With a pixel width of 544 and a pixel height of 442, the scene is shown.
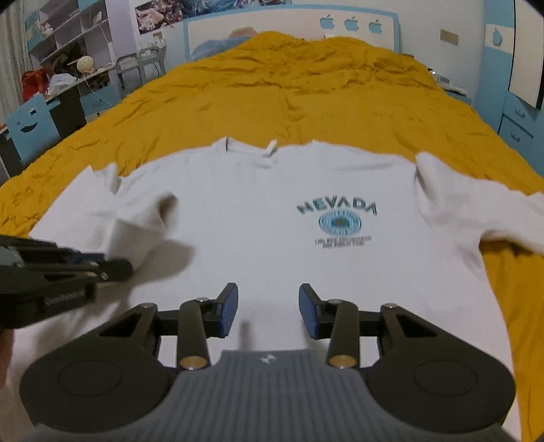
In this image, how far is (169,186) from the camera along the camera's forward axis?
365 millimetres

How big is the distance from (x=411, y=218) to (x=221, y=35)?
1950 millimetres

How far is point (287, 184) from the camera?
34.2cm

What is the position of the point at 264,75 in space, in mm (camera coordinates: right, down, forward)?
(-20, -697, 1005)

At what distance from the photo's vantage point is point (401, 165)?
356 mm

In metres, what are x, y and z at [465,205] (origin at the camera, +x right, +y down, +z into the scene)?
(0.251, -0.030, 0.251)

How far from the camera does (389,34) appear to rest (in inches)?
49.64

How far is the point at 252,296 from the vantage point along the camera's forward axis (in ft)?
0.692

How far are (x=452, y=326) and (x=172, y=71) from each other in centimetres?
141.6

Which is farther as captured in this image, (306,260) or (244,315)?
(306,260)

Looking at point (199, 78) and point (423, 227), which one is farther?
point (199, 78)

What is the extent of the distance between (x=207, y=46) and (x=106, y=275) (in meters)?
1.556

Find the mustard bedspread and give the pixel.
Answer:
[306, 85]

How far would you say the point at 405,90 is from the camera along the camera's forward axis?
0.754 metres

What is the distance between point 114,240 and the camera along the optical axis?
0.651ft

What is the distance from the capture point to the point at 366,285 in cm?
20.8

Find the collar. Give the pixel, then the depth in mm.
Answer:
(269, 150), 426 mm

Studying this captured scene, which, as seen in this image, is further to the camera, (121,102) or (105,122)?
(121,102)

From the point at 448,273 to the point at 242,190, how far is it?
27.1cm

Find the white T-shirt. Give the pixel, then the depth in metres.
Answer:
(258, 231), 0.276 metres
